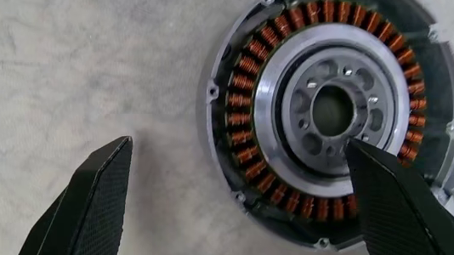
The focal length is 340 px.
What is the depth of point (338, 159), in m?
0.112
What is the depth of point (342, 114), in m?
0.116
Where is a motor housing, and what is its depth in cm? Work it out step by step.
Location: (333, 110)
Opposite edges: (223, 180), (435, 30)
Span in the image = √((435 − 223)² + (180 − 30)²) = 260 px
Real span ≈ 9.6 cm
Depth = focal length × real span ÷ span in the image = 340 × 9.6 ÷ 260 = 12.6 cm
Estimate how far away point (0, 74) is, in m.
0.114
